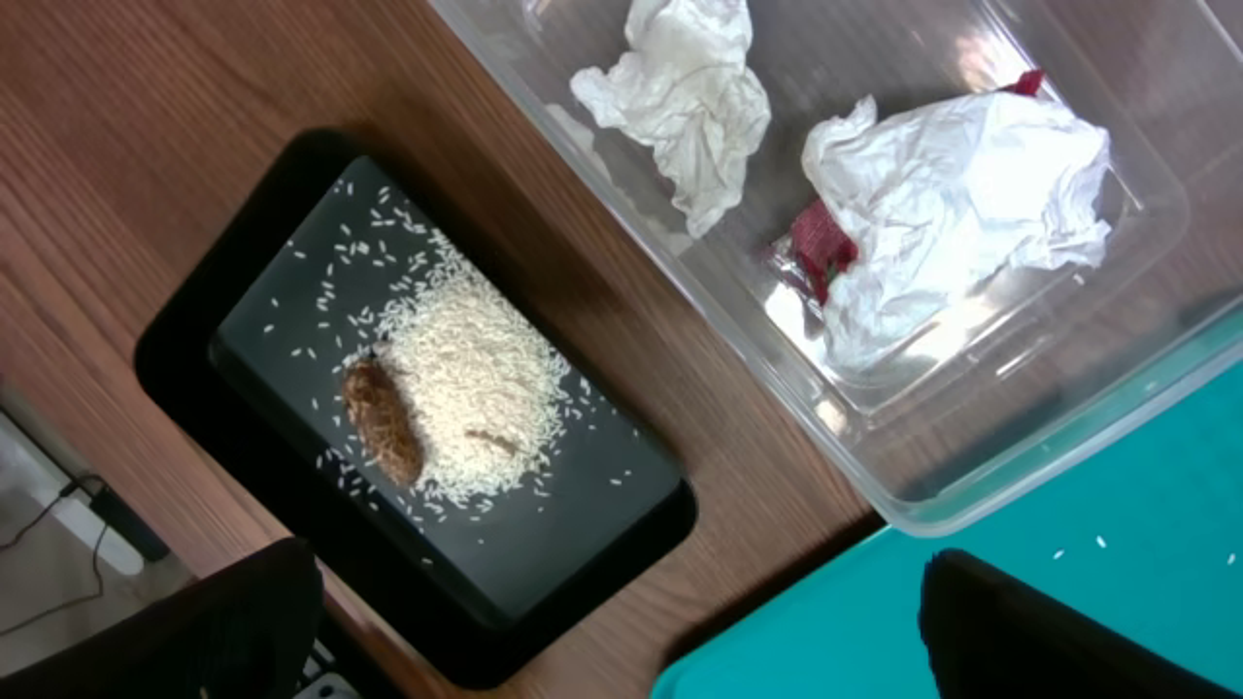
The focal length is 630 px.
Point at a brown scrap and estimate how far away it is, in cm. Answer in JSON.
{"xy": [385, 422], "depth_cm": 34.5}
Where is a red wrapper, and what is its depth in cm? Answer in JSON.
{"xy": [820, 245], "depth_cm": 27.5}
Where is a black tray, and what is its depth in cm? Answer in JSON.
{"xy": [255, 292], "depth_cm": 35.5}
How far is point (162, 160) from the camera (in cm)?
34.7
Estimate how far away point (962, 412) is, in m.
0.321
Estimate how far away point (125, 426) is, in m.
0.389
